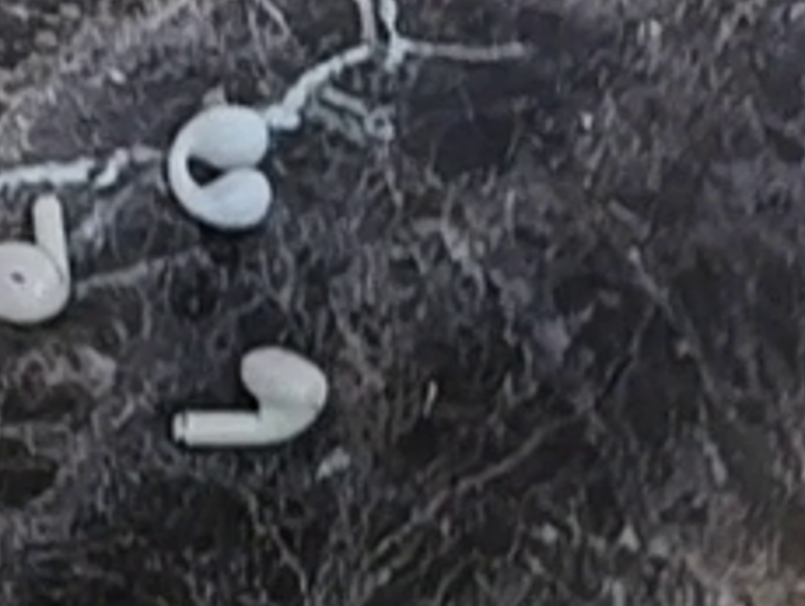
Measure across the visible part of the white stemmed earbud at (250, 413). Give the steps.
True size ~ 2.5 cm
Opposite edges: (211, 448), (309, 363)
Size in the image = sqrt((309 - 211)**2 + (448 - 363)**2) = 130 px
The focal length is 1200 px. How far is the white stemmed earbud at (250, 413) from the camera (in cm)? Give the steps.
Depth = focal length * true size / size in the image = 1200 * 2.5 / 130 = 23.1 cm
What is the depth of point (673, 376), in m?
0.301
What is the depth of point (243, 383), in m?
0.236
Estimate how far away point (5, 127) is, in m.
0.230
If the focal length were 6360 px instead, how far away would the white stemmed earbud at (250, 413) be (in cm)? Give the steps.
Depth = focal length * true size / size in the image = 6360 * 2.5 / 130 = 122.3 cm
